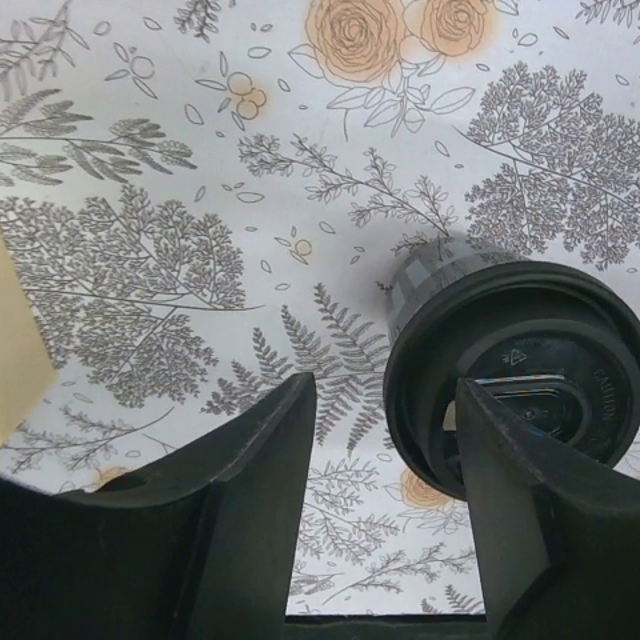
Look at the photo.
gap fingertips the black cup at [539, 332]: 0.046 meters
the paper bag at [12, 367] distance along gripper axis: 0.040 meters
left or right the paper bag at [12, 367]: Left
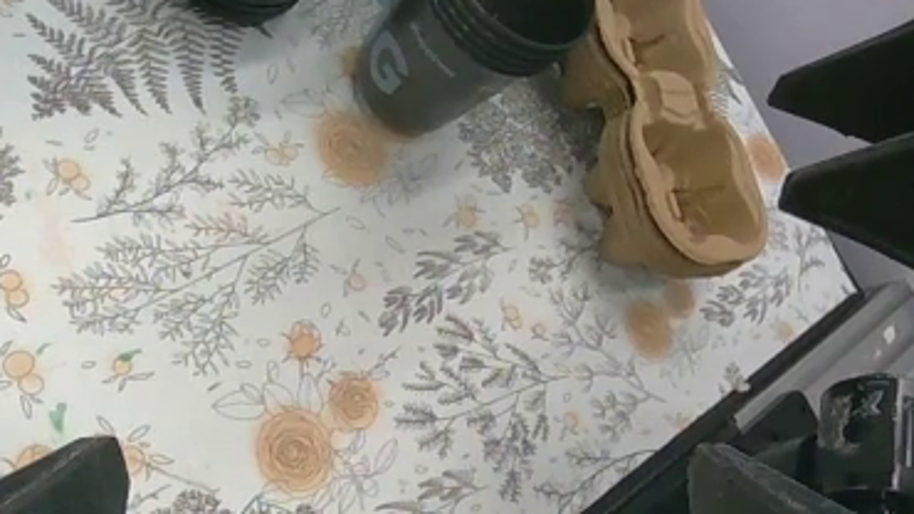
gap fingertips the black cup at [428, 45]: 0.361 meters
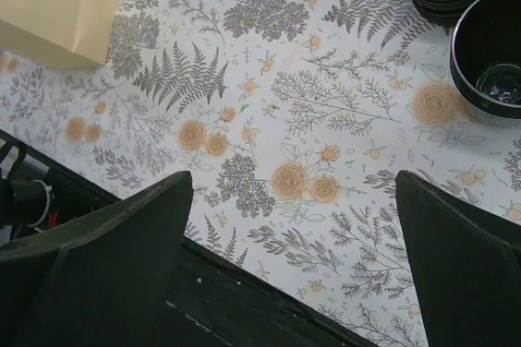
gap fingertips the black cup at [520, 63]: 0.264 meters
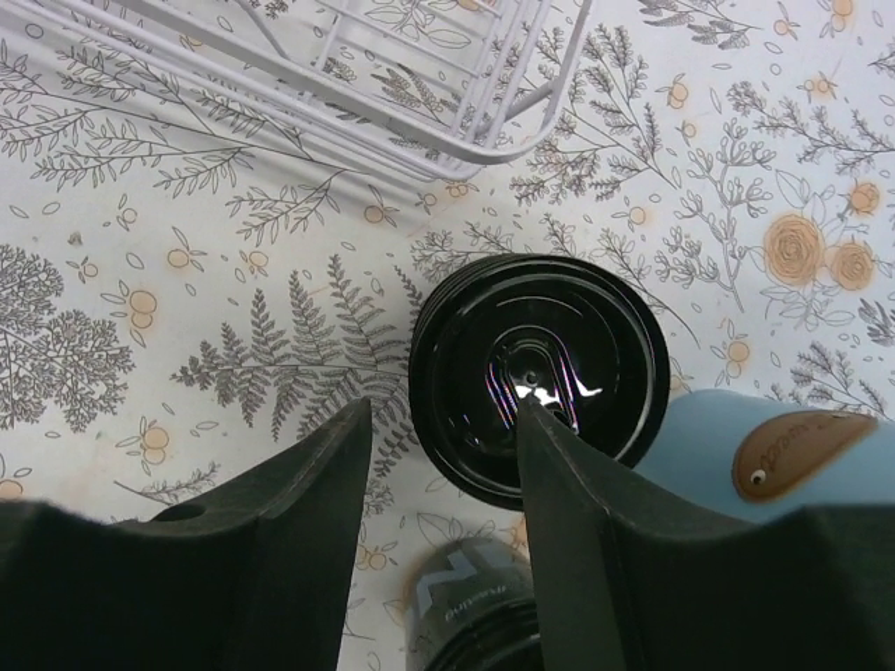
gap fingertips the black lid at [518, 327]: 0.060 meters
